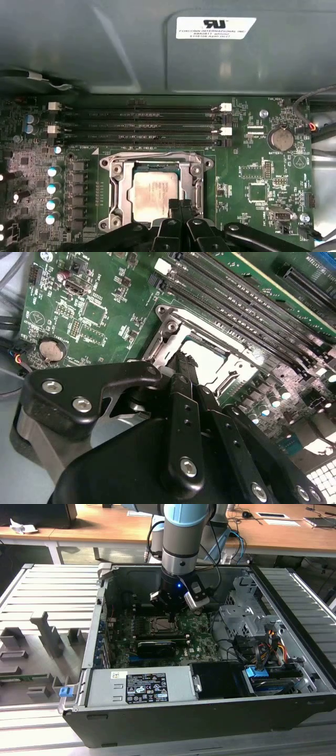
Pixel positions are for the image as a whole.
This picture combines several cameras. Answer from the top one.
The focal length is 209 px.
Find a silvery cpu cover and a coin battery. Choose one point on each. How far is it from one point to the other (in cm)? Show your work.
Silvery cpu cover: pixel (119, 191), depth ≈ 18.3 cm
Coin battery: pixel (281, 138), depth ≈ 18.5 cm
Difference in the image plane ≈ 15.1 cm
Depth difference = 18.5 − 18.3 = 0.2 cm
Straight-line distance = √(difference in the image plane² + depth difference²) = √(15.1² + 0.2²) = 15.1 cm
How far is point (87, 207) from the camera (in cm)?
18.7
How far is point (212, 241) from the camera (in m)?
0.091
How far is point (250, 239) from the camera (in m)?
0.099
